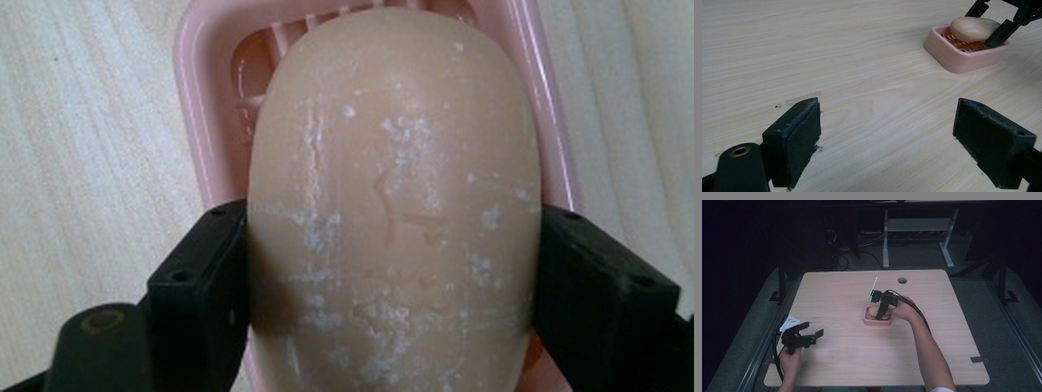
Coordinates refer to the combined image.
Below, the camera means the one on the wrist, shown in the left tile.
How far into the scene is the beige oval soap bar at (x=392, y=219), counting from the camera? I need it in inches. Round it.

approx. 3 inches

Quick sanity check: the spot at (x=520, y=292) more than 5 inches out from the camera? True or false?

false

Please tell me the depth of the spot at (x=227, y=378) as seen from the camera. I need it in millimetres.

approx. 74 millimetres

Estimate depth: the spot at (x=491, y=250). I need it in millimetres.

approx. 72 millimetres

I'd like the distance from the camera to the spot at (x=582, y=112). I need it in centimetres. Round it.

approx. 14 centimetres

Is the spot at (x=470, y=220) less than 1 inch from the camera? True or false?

false

